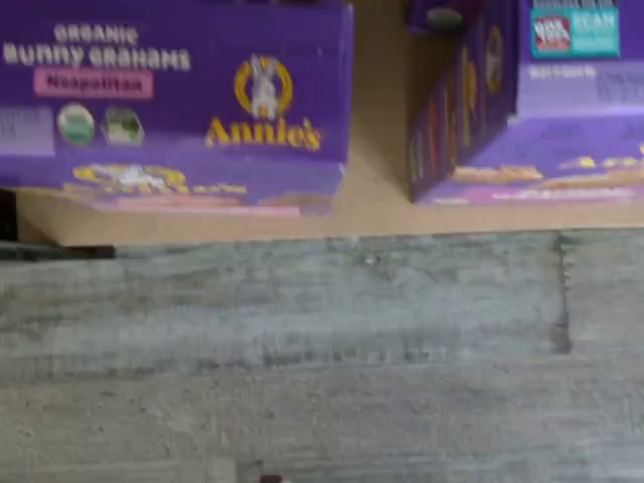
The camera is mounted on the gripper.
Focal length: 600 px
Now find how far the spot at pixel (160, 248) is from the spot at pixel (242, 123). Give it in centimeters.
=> ~29.2 cm
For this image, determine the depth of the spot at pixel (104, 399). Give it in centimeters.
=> I'd estimate 43.0 cm.
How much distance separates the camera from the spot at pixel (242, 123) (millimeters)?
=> Around 166 mm.
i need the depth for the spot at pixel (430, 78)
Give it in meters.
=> Estimated at 0.370 m.
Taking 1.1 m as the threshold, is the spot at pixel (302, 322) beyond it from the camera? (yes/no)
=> no
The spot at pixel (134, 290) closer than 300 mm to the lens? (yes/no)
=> no
